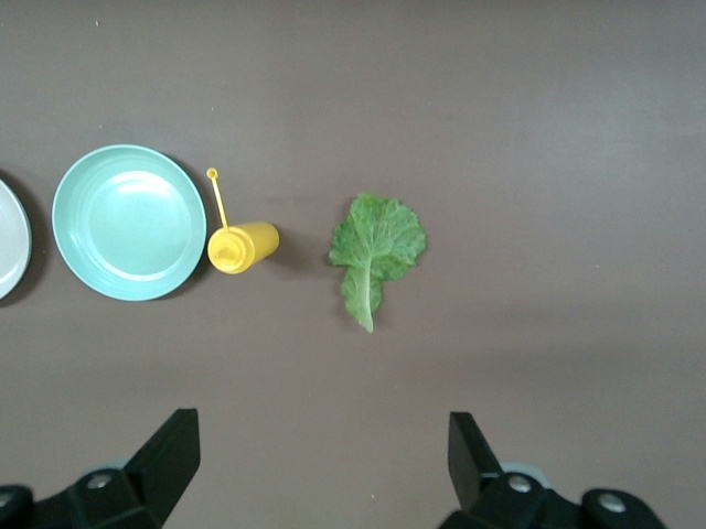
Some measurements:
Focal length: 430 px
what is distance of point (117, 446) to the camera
61.3 centimeters
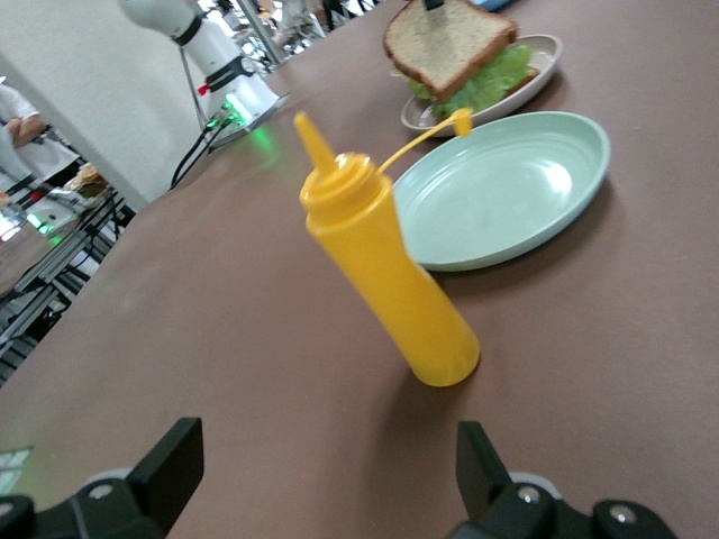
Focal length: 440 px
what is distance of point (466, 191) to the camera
40.4 centimeters
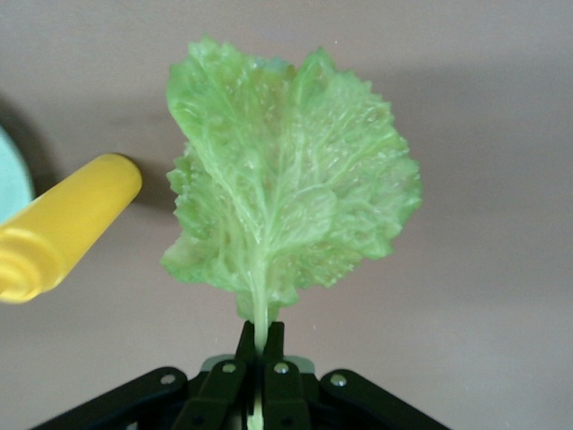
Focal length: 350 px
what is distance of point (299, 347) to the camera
43.4 centimeters
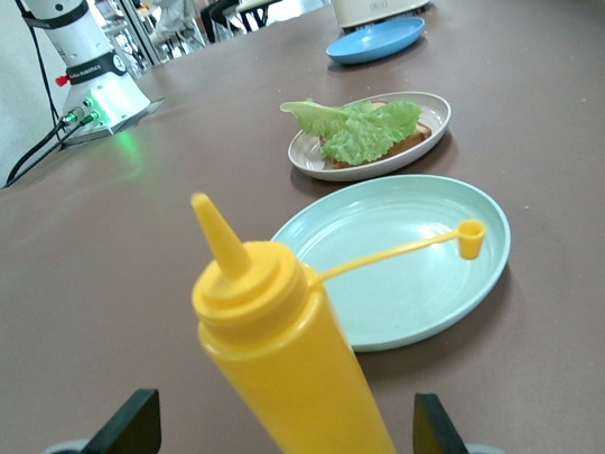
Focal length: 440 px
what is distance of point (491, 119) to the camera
49.9 centimeters
